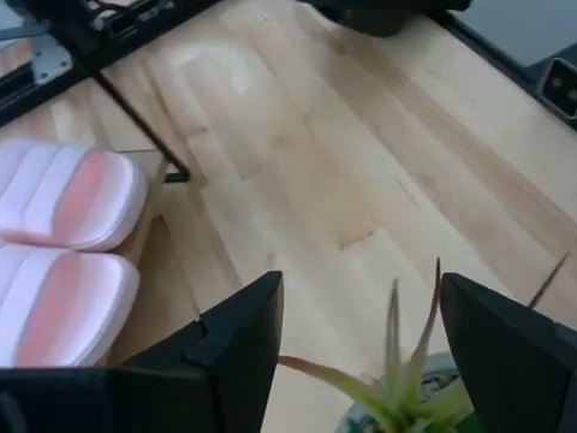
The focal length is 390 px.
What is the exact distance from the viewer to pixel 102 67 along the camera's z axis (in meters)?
0.564

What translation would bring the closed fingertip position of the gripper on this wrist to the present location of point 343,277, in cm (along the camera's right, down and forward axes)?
(2.6, 3.1, 22.0)

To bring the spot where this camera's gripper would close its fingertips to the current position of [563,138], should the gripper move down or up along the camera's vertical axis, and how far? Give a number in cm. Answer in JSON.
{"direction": "up", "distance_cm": 9.0}

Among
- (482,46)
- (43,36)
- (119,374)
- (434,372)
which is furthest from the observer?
(43,36)

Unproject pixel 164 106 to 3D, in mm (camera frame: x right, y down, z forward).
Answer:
(-151, -134, 494)

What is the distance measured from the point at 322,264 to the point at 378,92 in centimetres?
19.8

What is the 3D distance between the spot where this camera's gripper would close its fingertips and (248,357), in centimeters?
4.5

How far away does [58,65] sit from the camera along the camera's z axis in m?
0.557

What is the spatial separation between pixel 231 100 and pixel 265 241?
0.192 m

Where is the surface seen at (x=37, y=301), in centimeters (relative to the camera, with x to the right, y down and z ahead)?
(-17.3, 5.9, 28.7)

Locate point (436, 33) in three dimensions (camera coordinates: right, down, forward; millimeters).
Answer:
(166, -205, 421)

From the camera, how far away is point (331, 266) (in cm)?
33.5

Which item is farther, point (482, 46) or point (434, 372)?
point (482, 46)

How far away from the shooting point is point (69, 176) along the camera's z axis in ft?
1.095

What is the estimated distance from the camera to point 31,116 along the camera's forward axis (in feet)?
1.843

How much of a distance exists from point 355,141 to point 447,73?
0.405 ft

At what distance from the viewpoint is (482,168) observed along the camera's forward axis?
0.334m

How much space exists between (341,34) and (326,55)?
37mm

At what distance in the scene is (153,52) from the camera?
55.2 cm

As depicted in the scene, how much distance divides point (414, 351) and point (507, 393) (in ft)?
0.759

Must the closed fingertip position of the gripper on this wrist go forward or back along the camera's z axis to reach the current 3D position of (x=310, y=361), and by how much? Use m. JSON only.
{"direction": "forward", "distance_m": 0.196}

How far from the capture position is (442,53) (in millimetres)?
406

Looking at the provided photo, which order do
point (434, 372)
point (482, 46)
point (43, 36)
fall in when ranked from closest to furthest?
1. point (434, 372)
2. point (482, 46)
3. point (43, 36)

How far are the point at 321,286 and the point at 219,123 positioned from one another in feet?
0.760

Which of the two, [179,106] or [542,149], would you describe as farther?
[179,106]

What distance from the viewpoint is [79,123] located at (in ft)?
1.725
